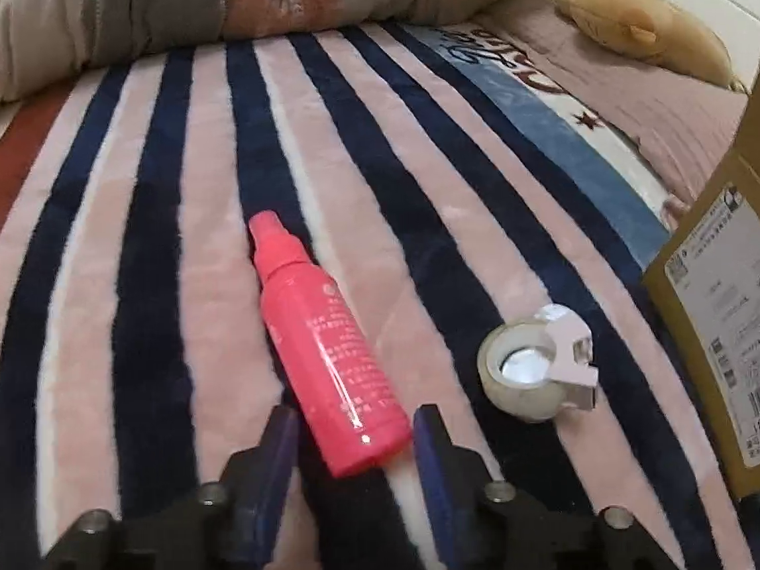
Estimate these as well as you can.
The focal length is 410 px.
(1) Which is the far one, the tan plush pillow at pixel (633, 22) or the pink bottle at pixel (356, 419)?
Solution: The tan plush pillow
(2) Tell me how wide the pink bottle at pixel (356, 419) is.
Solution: 3.0 centimetres
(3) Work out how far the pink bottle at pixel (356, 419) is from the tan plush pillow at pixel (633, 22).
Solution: 47.6 centimetres
